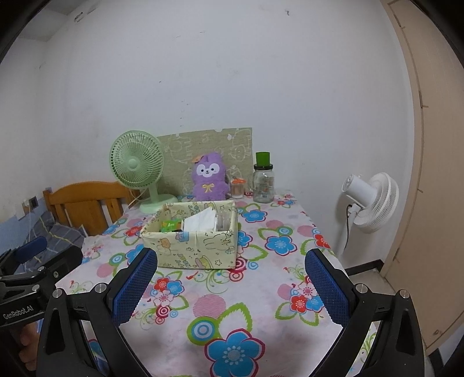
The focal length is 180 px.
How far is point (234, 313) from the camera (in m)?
0.255
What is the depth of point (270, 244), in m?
0.433
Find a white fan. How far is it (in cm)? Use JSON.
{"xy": [374, 198], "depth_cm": 58.1}
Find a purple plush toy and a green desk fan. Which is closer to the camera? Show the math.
Purple plush toy: at (208, 174), depth ≈ 67.5 cm
Green desk fan: at (136, 155), depth ≈ 53.0 cm
Comparison: 53.0 < 67.5
Answer: green desk fan
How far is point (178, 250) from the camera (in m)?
0.337
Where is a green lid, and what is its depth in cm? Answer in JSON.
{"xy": [263, 157], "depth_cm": 61.7}
